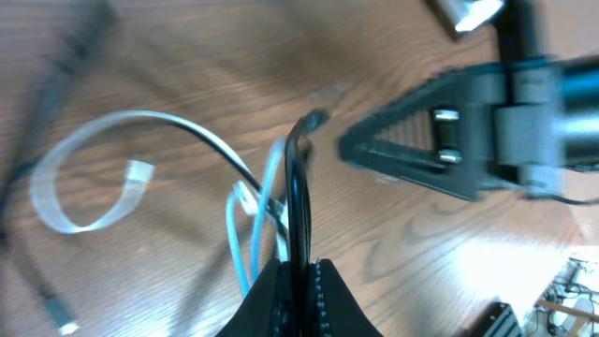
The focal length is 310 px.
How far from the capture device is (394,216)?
45.5 cm

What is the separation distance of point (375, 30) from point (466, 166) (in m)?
0.45

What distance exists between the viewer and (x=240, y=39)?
1.309ft

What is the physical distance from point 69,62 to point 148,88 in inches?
2.93

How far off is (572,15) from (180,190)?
80.1cm

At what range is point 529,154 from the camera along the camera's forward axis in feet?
0.46

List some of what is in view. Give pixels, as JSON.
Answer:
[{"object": "black cable", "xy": [298, 187]}, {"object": "white cable", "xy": [77, 137]}]

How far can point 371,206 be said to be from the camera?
0.44 m

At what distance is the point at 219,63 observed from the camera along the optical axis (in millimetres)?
379

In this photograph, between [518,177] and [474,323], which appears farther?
[474,323]

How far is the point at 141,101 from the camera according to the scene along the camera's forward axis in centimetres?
32.9

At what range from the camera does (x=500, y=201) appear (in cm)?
58.1

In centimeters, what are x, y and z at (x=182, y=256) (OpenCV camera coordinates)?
(-12.5, 9.2, 31.6)

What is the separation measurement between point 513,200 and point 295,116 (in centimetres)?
48.8

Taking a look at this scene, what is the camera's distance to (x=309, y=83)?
0.43m

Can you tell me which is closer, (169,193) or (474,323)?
(169,193)

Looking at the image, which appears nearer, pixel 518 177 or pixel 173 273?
pixel 518 177

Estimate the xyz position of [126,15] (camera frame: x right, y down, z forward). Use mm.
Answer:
(-197, -173, 340)
